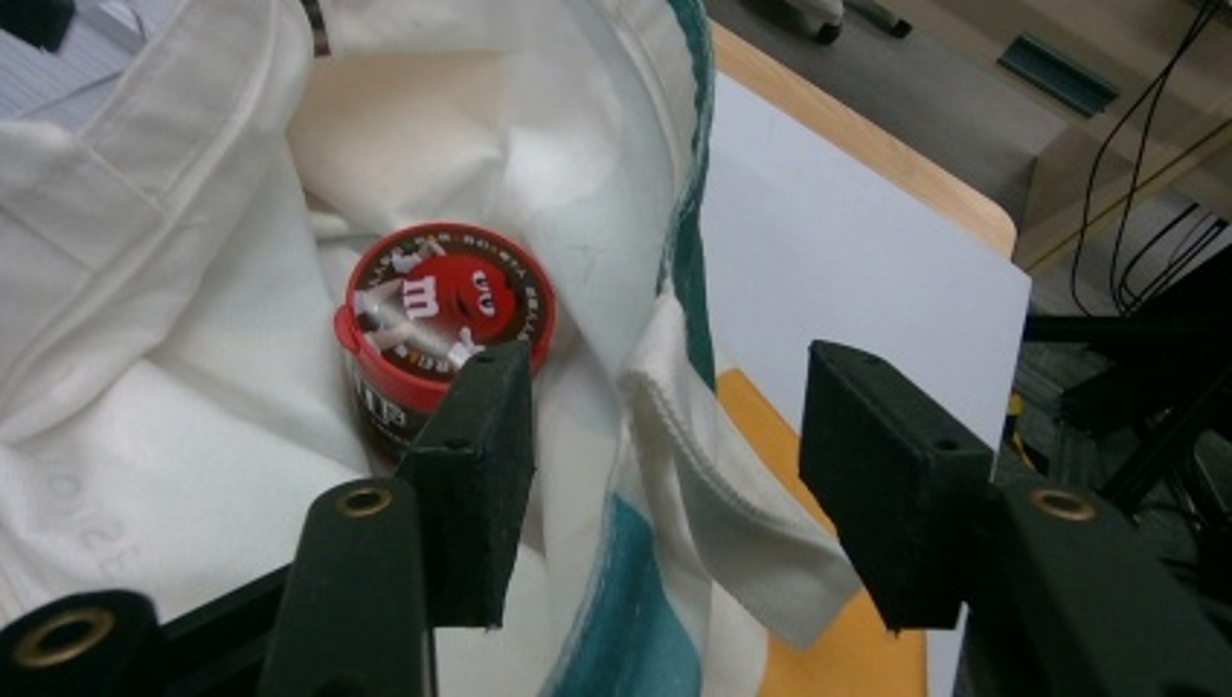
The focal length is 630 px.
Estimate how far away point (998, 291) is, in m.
0.40
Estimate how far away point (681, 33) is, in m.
0.20
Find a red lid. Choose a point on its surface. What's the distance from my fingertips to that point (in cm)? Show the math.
Where the fingertips would meet: pixel (664, 384), depth ≈ 11.2 cm
Red lid: pixel (451, 297), depth ≈ 19.4 cm
Forward = object depth − fingertip depth = 19.4 − 11.2 = 8.2 cm
Right of the fingertips ≈ -5.9 cm
Down from the fingertips ≈ -2.2 cm
Distance = √(forward² + right² + down²) = √(8.2² + (-5.9)² + (-2.2)²) = 10.3 cm
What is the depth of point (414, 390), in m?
0.18
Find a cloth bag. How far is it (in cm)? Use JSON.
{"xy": [507, 117], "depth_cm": 26.0}
